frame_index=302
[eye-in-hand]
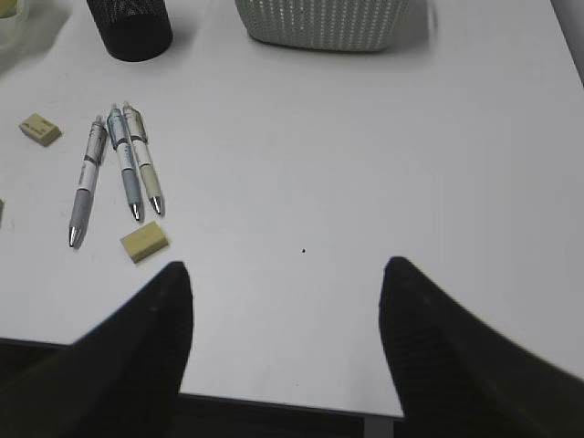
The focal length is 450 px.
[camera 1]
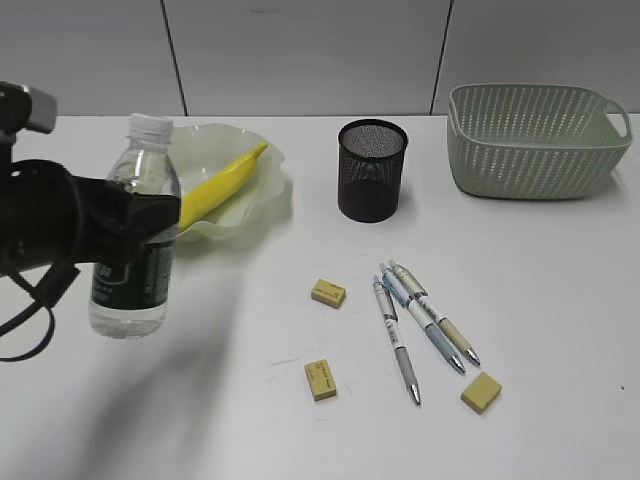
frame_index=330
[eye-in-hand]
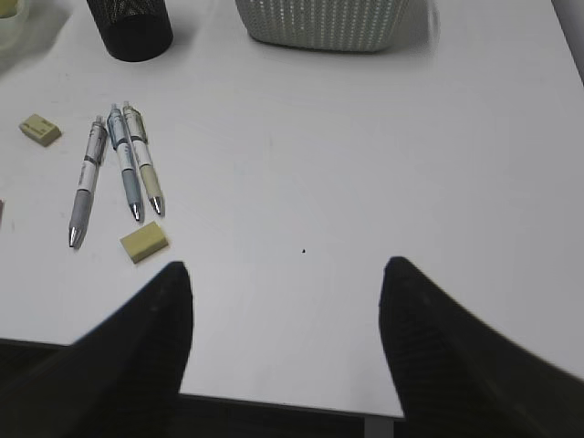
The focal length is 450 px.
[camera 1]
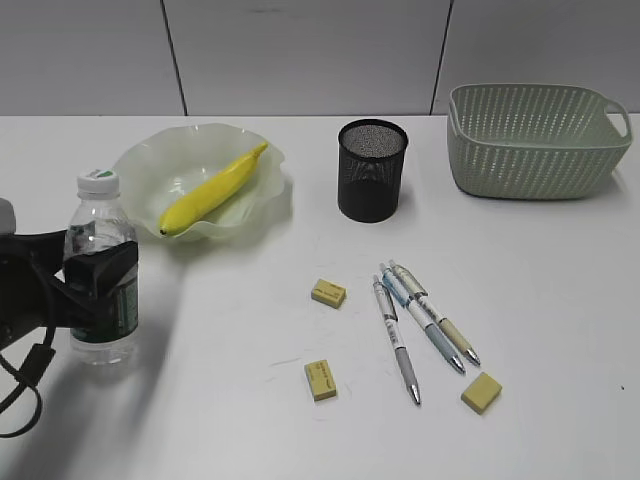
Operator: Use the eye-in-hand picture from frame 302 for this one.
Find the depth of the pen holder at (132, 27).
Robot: 17.7 in.
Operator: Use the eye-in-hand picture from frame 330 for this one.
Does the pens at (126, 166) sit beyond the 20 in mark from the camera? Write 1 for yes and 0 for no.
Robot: 0
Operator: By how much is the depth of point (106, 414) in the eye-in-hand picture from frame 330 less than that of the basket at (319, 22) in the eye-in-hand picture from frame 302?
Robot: 15.2 in.
